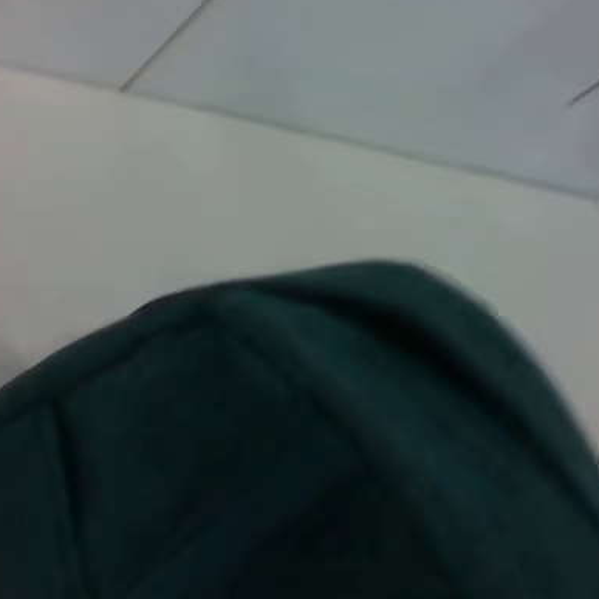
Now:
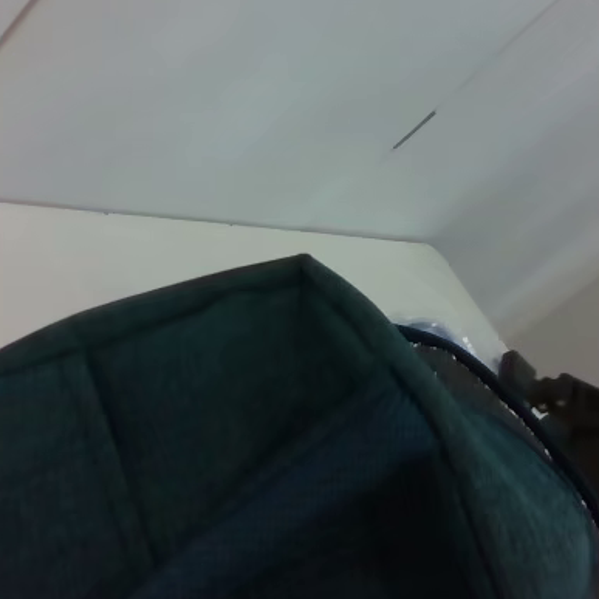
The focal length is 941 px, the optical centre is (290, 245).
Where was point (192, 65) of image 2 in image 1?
[405, 0]
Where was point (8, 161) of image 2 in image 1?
[227, 78]
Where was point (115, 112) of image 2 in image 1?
[327, 39]
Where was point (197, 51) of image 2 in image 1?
out of view
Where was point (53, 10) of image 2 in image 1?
out of view
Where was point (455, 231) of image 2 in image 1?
out of view
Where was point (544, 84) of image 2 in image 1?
out of view
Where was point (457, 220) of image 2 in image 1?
out of view
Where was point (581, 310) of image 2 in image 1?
out of view
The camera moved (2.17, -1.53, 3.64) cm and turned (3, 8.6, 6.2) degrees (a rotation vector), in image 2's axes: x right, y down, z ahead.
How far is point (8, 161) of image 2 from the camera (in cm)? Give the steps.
Match in image 1: (227, 78)
Lens distortion: small
Corrected for the turn = (227, 78) rotated by (-3, -8.6, -6.2) degrees = (68, 141)
Parallax in x = 68 - 8 = 60 px
Pixels from centre = 68 - 290 = -222 px
Depth = (focal length * move right - pixels from centre * move ahead) / parallax = (941 * 2.17 - (-222) * 3.64) / 60 = (2041.97 - (-808.08)) / 60 = 2850.05 / 60 = 47.5 cm
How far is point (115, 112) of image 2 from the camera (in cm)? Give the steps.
Match in image 1: (327, 39)
Lens distortion: small
Corrected for the turn = (327, 39) rotated by (-3, -8.6, -6.2) degrees = (166, 94)
Parallax in x = 166 - 115 = 51 px
Pixels from centre = 166 - 290 = -124 px
Depth = (focal length * move right - pixels from centre * move ahead) / parallax = (941 * 2.17 - (-124) * 3.64) / 51 = (2041.97 - (-451.36)) / 51 = 2493.33 / 51 = 48.9 cm
